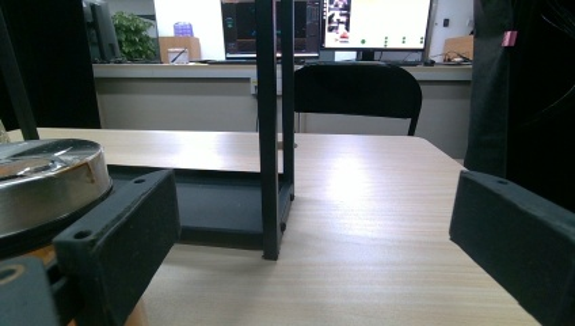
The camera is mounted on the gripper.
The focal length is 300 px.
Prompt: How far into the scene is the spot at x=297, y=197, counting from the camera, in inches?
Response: Looks like 12.8 in.

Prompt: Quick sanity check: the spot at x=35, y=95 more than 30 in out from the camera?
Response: Yes

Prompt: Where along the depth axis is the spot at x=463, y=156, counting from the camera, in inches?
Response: Roughly 65.4 in.

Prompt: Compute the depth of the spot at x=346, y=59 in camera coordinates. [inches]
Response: Estimated at 75.0 in.

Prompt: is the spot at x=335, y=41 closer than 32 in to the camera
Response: No

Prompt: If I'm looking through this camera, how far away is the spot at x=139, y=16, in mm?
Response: It's about 4361 mm away.

